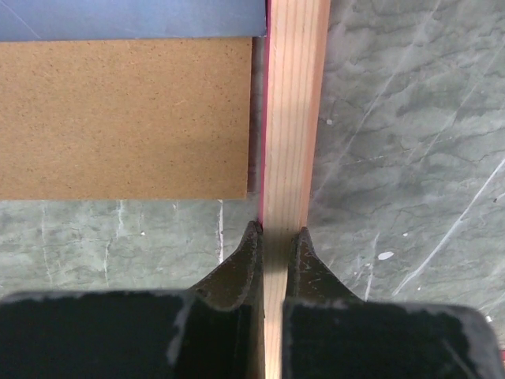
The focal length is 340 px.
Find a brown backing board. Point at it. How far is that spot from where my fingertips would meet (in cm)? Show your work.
Where the fingertips would meet: at (284, 231), depth ≈ 14.9 cm
Brown backing board: at (105, 118), depth ≈ 11.7 cm
Forward = object depth - fingertip depth = 11.7 - 14.9 = -3.2 cm
Right of the fingertips ≈ -6.1 cm
Down from the fingertips ≈ -4.3 cm
Total distance = √(forward² + right² + down²) = √((-3.2)² + (-6.1)² + (-4.3)²) = 8.1 cm
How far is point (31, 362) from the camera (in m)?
0.030
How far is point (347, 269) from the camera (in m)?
0.180
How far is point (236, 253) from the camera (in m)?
0.106
